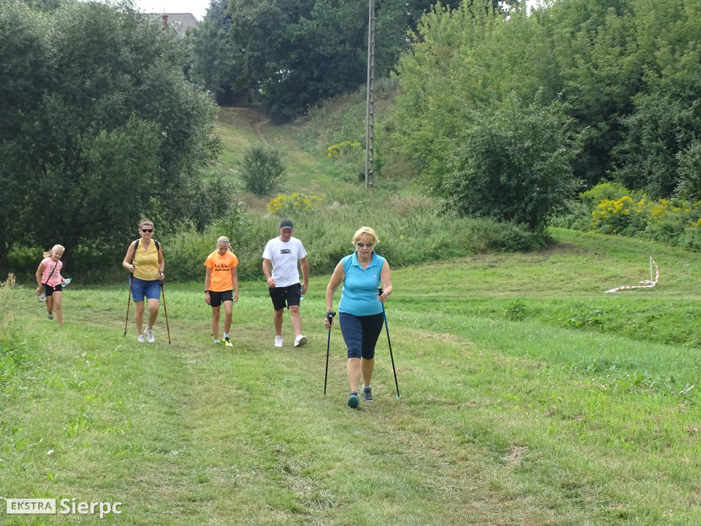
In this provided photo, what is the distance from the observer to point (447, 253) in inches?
1191

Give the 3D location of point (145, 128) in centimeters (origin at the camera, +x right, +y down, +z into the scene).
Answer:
(-706, -463, 2634)

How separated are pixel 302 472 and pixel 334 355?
246 inches

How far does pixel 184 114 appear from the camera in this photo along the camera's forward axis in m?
28.5

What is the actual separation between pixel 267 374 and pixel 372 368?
2055 mm

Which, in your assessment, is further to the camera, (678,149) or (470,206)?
(678,149)

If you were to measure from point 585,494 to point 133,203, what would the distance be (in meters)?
23.4

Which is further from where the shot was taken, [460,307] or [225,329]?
[460,307]

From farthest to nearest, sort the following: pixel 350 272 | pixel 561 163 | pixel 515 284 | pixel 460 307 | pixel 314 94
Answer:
1. pixel 314 94
2. pixel 561 163
3. pixel 515 284
4. pixel 460 307
5. pixel 350 272

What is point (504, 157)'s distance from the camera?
32.2 meters

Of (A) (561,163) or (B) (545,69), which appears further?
(B) (545,69)

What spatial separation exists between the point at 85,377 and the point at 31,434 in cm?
266

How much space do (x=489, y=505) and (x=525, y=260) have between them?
23537 millimetres

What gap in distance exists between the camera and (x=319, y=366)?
11930 mm

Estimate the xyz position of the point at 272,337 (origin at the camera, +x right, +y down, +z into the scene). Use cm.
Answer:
(-154, 146, 1498)

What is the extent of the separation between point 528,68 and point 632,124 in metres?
7.78

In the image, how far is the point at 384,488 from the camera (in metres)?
6.08

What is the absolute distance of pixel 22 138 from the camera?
998 inches

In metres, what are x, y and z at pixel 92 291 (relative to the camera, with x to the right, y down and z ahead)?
(-7.92, 0.87, 23.42)

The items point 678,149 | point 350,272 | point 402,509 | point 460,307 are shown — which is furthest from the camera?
point 678,149

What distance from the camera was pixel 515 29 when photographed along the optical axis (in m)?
48.6

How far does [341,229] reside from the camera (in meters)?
32.0

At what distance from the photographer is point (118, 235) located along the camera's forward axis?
90.8 ft
